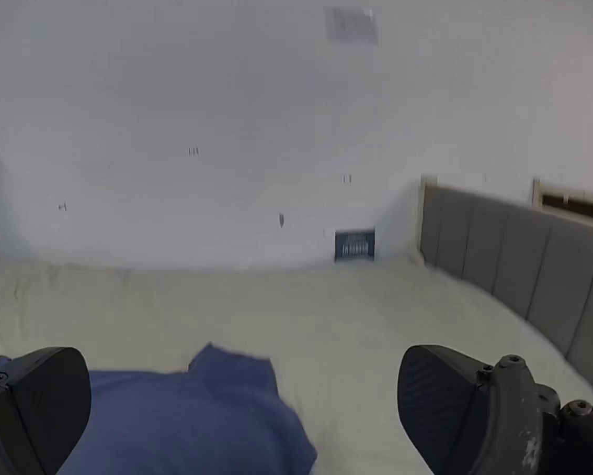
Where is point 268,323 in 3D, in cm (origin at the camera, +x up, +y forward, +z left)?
(-22.5, 75.4, 6.9)

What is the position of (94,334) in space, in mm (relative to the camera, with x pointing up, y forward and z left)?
(-263, 615, 501)

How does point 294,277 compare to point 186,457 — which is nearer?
point 186,457

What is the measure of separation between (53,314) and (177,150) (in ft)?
2.47

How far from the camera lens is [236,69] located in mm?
1009

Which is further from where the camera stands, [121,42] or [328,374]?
[121,42]

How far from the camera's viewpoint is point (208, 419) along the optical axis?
437 millimetres

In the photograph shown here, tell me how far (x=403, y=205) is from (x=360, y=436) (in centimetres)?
101.6

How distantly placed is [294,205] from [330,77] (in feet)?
1.77

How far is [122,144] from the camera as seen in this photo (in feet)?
3.33

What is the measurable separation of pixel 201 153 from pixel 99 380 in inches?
34.50

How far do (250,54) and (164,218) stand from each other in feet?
2.45

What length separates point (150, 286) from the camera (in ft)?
3.05

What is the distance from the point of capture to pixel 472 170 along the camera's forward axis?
126.4 cm

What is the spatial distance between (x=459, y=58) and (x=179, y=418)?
1.66 meters

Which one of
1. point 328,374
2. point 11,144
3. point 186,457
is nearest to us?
point 186,457

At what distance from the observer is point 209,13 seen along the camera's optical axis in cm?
92.4

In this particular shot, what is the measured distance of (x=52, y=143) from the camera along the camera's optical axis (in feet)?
3.13

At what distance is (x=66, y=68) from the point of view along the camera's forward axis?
87.2 cm

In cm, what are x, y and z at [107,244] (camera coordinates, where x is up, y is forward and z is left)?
(-4.7, 110.7, 80.7)

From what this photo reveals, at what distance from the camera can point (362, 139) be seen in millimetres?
1155

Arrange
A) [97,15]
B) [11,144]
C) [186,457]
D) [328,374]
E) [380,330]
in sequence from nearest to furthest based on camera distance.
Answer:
[186,457]
[328,374]
[380,330]
[97,15]
[11,144]

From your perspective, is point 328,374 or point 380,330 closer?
point 328,374
